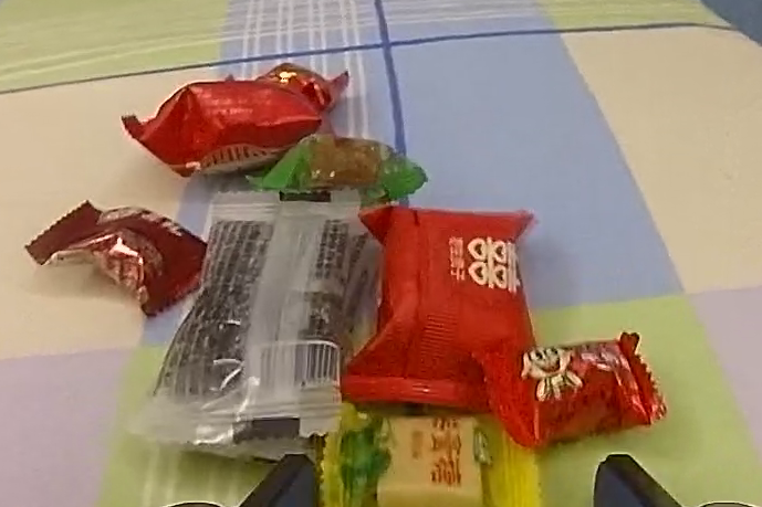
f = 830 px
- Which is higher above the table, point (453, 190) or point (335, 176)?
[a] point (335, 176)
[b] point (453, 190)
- [a] point (335, 176)
